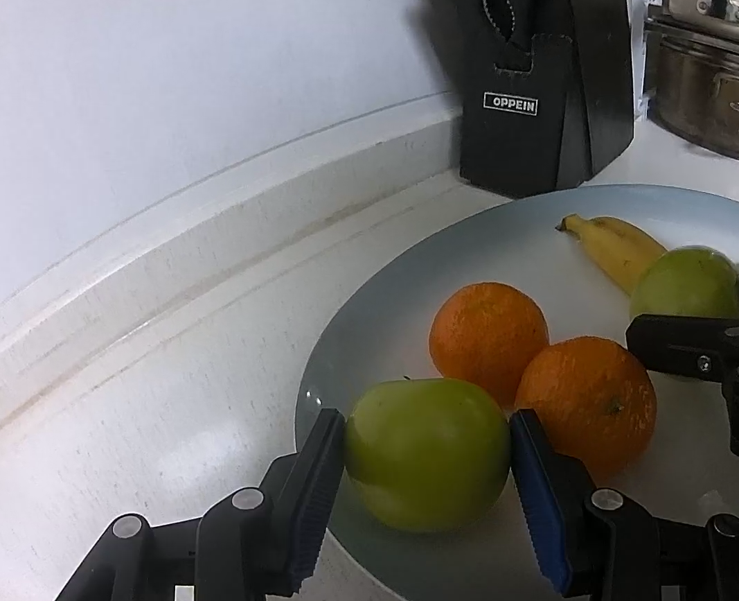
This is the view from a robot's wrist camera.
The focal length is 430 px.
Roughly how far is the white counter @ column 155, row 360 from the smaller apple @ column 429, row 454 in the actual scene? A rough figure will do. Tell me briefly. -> 19 cm or so.
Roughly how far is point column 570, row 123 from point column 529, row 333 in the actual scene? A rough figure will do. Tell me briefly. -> 17 cm or so.
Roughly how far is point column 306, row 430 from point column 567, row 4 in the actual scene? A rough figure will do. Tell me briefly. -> 25 cm or so.
